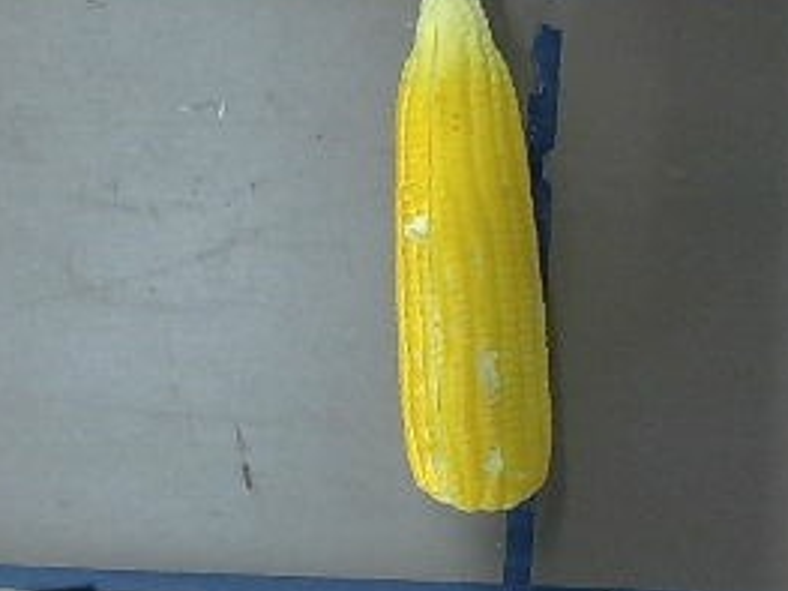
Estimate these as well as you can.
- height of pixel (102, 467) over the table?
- 0 millimeters
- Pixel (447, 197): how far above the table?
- 45 millimeters
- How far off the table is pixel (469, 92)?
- 35 millimeters
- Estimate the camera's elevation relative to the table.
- 480 millimeters
